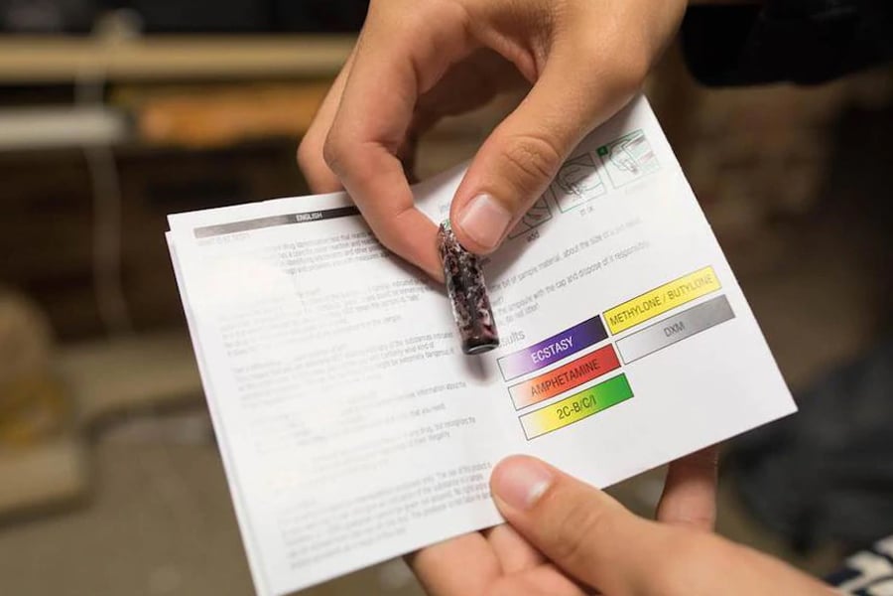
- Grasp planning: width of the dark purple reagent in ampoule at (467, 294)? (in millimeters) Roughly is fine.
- 10 millimeters.
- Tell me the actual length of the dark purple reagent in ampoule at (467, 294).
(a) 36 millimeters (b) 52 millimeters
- a
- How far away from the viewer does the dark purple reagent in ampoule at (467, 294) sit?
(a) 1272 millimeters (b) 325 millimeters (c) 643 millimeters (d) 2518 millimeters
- b
